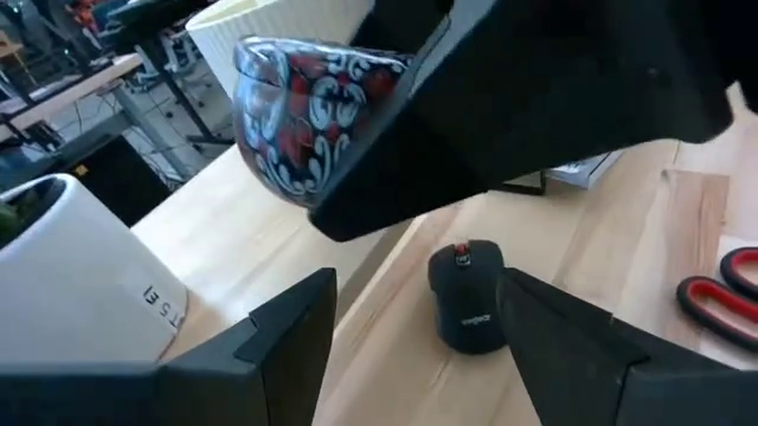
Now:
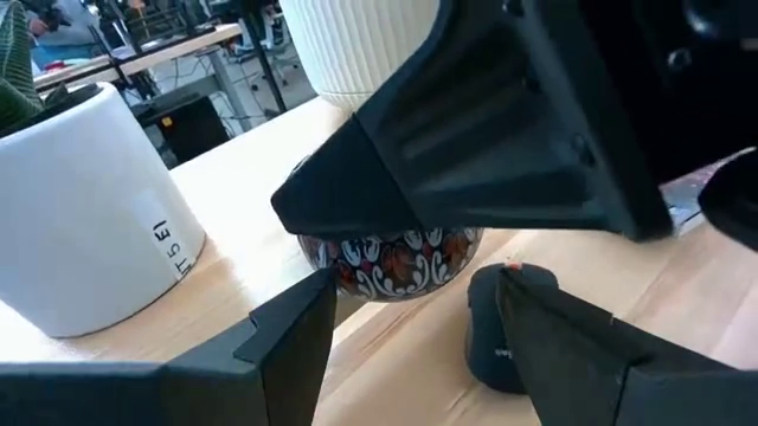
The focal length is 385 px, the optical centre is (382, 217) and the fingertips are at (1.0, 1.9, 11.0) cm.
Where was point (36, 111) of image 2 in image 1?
[16, 220]
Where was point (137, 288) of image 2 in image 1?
[138, 347]
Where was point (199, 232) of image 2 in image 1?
[181, 288]
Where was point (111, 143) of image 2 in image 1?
[91, 232]
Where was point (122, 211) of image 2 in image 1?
[114, 288]
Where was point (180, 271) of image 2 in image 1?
[175, 326]
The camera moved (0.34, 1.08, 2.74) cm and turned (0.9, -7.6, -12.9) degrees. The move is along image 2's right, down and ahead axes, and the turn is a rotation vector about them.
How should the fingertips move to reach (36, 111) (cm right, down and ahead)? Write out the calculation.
In image 1: (16, 220)
Lens distortion: small
Corrected for the turn = (16, 220) rotated by (-0.9, 7.6, 12.9) degrees = (110, 158)
Disparity in x = 110 - 36 = 74 px
Pixels from centre = 110 - 382 = -272 px
Depth = (focal length · move right - pixels from centre · move ahead) / disparity = (385 · 0.34 - (-272) · 2.74) / 74 = (130.9 - (-745.28)) / 74 = 876.18 / 74 = 11.8 cm
Right of the camera ≈ -10.8 cm
Down from the camera ≈ -3.3 cm
Offset = (right, down, depth) - fingertips = (-10.8, -3.3, 11.8) - (1.0, 1.9, 11.0) = (-11.8, -5.2, 0.8) cm
Would the fingertips close on that exact spot? no
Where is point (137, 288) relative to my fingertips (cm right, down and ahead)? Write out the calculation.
In image 1: (138, 347)
Lens distortion: small
Corrected for the turn = (138, 347) rotated by (-0.9, 7.6, 12.9) degrees = (182, 295)
Disparity in x = 182 - 137 = 45 px
Pixels from centre = 182 - 382 = -200 px
Depth = (focal length · move right - pixels from centre · move ahead) / disparity = (385 · 0.34 - (-200) · 2.74) / 45 = (130.9 - (-548)) / 45 = 678.9 / 45 = 15.1 cm
Right of the camera = (x - centre x) · depth / focal length = (137 - 382) · 15.1 / 385 = -9.6 cm
Down from the camera = (y - centre y) · depth / focal length = (288 - 217) · 15.1 / 385 = 2.8 cm
Offset = (right, down, depth) - fingertips = (-9.6, 2.8, 15.1) - (1.0, 1.9, 11.0) = (-10.6, 0.9, 4.1) cm
Would the fingertips close on that exact spot? no
